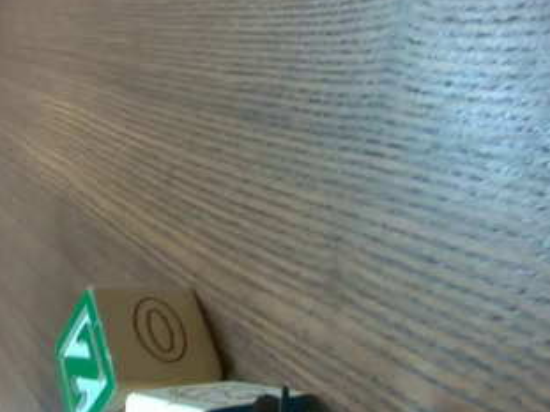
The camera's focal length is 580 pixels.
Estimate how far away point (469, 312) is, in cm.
9.6
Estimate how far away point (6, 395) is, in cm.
27.9
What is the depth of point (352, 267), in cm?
11.7
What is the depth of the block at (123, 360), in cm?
15.1
